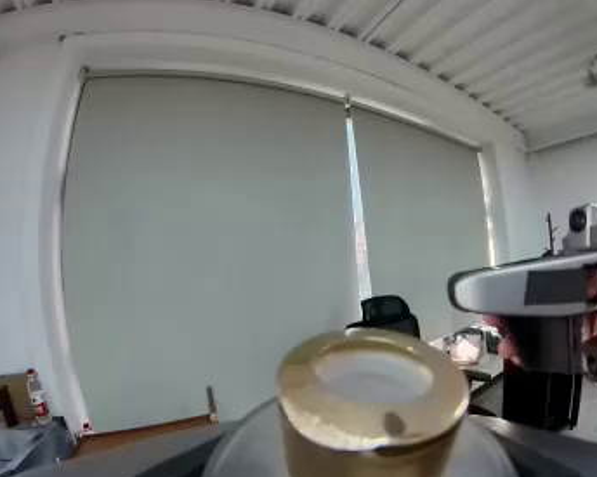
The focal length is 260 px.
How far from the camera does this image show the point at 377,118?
215.8cm

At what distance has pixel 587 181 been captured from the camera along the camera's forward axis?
2200 mm

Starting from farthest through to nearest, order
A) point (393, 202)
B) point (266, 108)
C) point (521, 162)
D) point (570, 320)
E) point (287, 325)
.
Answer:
1. point (521, 162)
2. point (393, 202)
3. point (266, 108)
4. point (287, 325)
5. point (570, 320)

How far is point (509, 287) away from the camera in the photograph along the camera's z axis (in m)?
0.11

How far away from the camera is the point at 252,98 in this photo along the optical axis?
69.80 inches

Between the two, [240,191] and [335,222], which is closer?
[240,191]

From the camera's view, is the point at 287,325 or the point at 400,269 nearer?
the point at 287,325

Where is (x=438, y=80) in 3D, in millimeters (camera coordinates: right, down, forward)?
(1226, -1565, 2150)

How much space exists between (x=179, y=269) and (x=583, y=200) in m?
4.45

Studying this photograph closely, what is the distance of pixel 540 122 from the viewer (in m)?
2.55

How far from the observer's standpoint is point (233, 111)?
5.599 feet

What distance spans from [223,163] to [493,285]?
1.68m

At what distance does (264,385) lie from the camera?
144.4 cm

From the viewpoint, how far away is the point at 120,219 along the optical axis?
1.36 m

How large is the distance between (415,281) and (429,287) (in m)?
0.18

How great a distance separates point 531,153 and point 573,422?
3612 millimetres

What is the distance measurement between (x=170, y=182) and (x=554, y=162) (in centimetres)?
442.9

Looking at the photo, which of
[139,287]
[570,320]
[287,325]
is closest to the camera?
[570,320]

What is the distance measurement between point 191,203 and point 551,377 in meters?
2.45

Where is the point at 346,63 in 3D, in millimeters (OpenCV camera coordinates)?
(298, -1323, 1830)

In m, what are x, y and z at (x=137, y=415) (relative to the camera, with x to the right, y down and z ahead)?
(-0.924, 0.894, 1.164)

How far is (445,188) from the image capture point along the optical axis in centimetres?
234.3

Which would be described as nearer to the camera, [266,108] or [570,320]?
[570,320]
